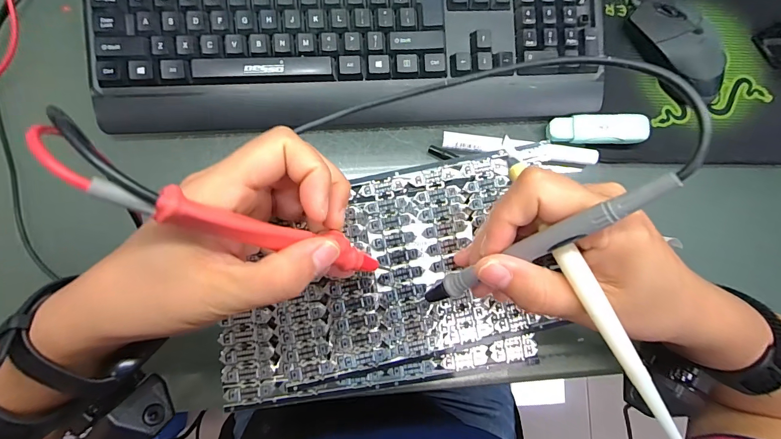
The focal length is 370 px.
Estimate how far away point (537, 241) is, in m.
0.165
